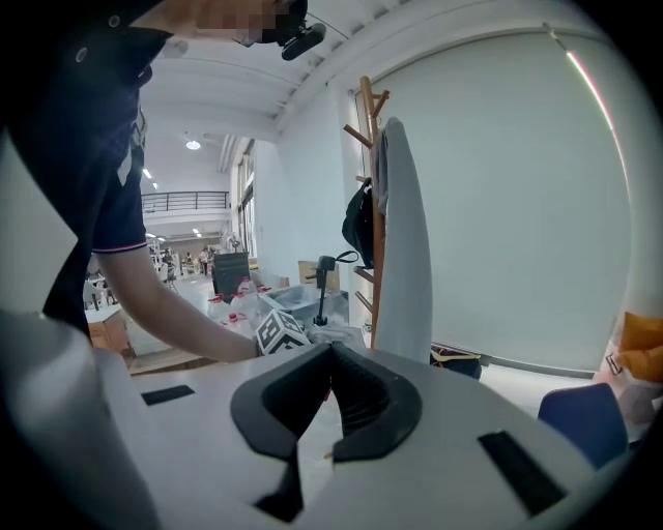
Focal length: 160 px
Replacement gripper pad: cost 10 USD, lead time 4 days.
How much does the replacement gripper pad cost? 10 USD
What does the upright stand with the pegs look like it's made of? It looks like it's made of wood.
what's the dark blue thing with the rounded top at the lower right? Looks like a chair
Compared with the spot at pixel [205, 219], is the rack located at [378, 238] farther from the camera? nope
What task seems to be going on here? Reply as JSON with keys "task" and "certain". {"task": "person reaching toward or handling a cube with black-and-white marker patterns", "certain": false}
